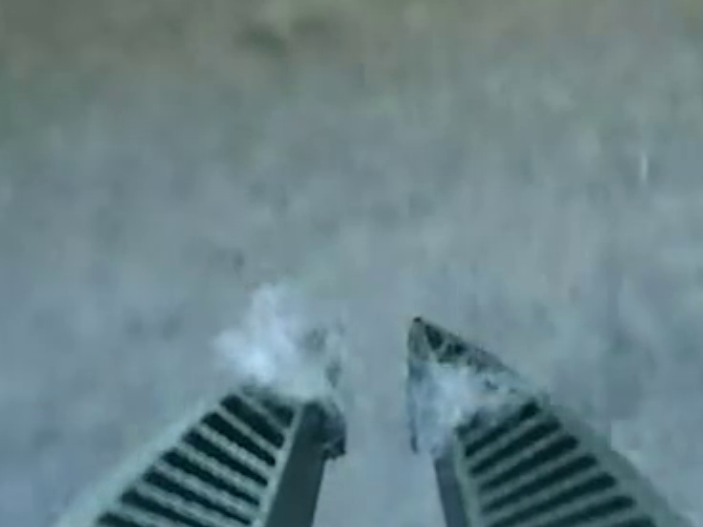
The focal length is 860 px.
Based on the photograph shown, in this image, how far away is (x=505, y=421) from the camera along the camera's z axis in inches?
4.15

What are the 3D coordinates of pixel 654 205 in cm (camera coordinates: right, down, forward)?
(9.0, -1.7, 25.1)

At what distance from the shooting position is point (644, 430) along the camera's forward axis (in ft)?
0.677

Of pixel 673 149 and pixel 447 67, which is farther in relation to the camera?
pixel 447 67

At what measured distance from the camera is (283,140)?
0.293 metres

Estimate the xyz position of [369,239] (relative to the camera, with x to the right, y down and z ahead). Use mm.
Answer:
(5, -7, 258)

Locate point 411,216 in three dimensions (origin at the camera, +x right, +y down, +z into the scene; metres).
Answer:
(0.018, -0.014, 0.262)

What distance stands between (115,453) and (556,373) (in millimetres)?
113

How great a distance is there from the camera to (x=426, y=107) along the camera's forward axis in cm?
29.4

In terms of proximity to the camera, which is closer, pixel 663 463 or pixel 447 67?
pixel 663 463

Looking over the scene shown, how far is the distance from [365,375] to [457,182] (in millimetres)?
75

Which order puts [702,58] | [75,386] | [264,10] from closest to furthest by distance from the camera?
[75,386], [702,58], [264,10]

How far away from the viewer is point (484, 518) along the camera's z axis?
9.3 centimetres

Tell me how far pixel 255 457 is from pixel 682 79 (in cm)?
23.6

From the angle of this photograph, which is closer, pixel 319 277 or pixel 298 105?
pixel 319 277

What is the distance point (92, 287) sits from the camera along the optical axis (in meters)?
0.261

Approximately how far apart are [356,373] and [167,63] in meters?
0.165

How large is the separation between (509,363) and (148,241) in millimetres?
118

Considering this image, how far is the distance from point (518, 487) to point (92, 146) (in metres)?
0.244

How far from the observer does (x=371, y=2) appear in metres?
0.341

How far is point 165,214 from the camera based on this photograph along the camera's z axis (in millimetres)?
277

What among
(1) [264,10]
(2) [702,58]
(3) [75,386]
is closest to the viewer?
(3) [75,386]

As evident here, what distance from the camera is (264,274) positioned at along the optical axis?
25.5cm
